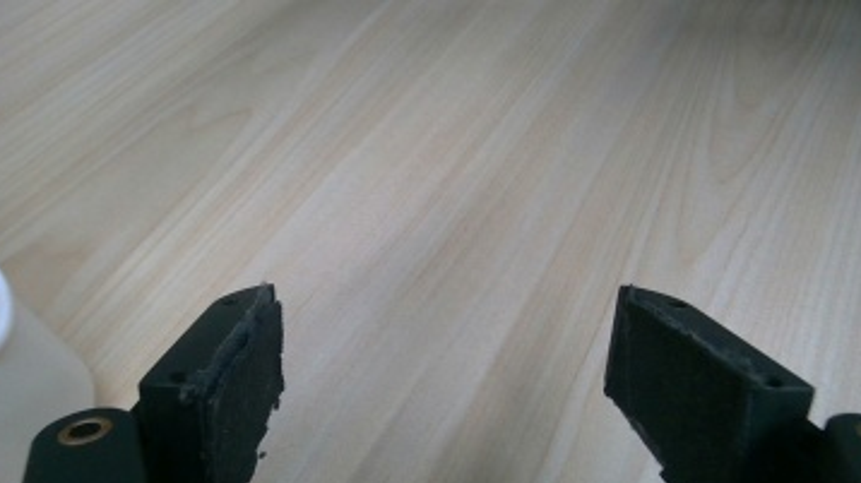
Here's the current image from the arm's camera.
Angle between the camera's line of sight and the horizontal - 55°
